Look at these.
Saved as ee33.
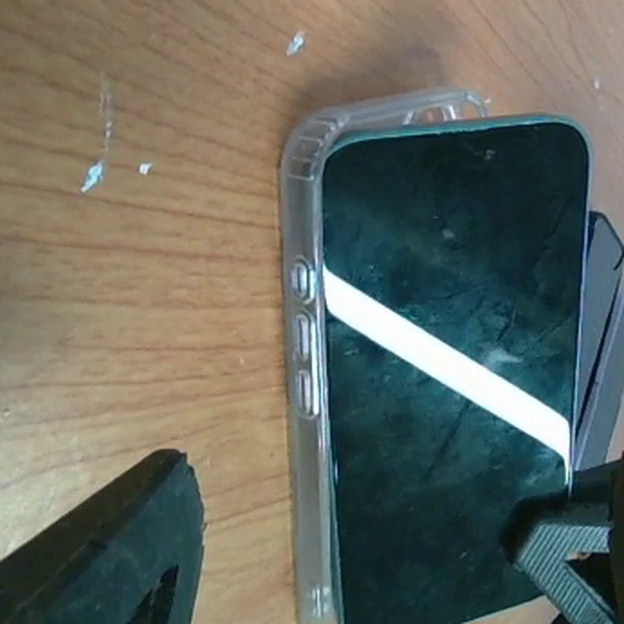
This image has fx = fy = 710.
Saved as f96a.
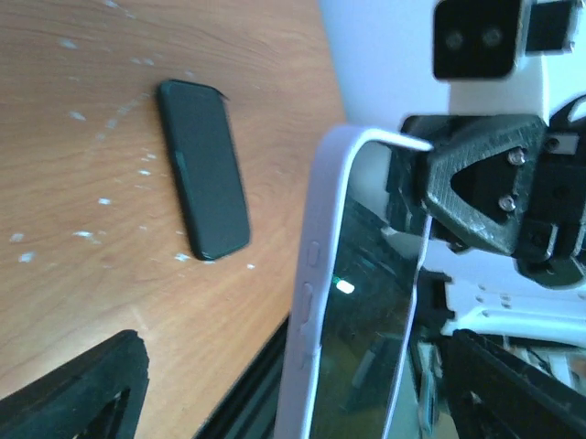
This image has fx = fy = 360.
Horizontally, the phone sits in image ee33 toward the right.
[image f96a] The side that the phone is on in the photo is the left.
